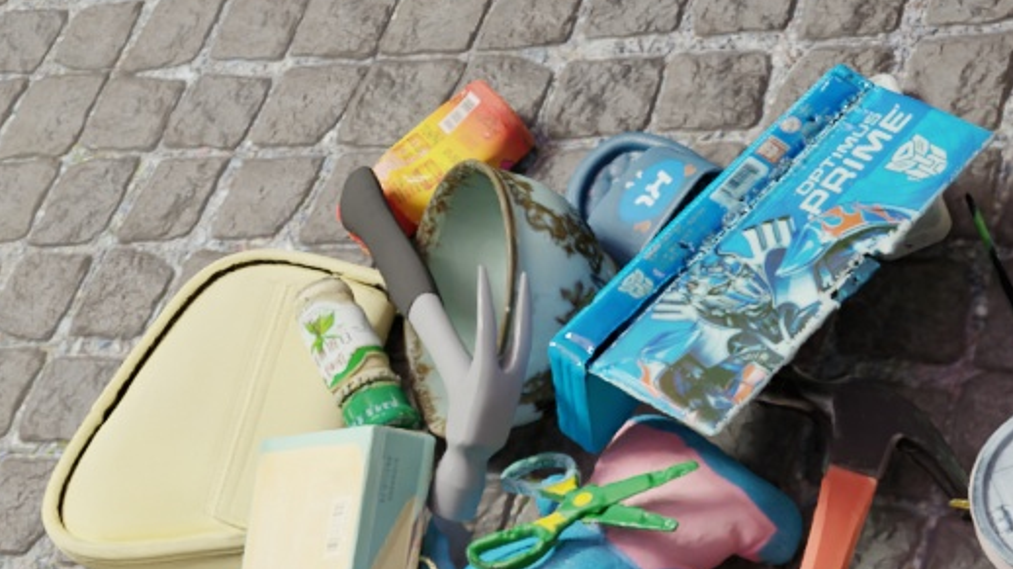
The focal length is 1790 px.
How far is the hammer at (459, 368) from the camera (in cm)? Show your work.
Edges: (356, 168), (469, 523)
True span across the view ~ 21.3 cm
Apparent span = sqrt((469 - 356)**2 + (523 - 168)**2) = 373 px
Distance = focal length * true span / apparent span = 1790 * 21.3 / 373 = 102.2 cm
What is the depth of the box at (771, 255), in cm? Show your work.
Edges: (578, 445), (922, 101)
True span across the view ~ 25.8 cm
Apparent span = sqrt((922 - 578)**2 + (445 - 101)**2) = 486 px
Distance = focal length * true span / apparent span = 1790 * 25.8 / 486 = 95.0 cm
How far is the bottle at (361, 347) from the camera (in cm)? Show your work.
Edges: (319, 280), (396, 428)
True span across the view ~ 9.8 cm
Apparent span = sqrt((396 - 319)**2 + (428 - 280)**2) = 167 px
Distance = focal length * true span / apparent span = 1790 * 9.8 / 167 = 105.0 cm
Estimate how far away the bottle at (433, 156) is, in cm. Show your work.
Edges: (386, 200), (514, 110)
True span across the view ~ 10.4 cm
Apparent span = sqrt((514 - 386)**2 + (200 - 110)**2) = 156 px
Distance = focal length * true span / apparent span = 1790 * 10.4 / 156 = 119.3 cm
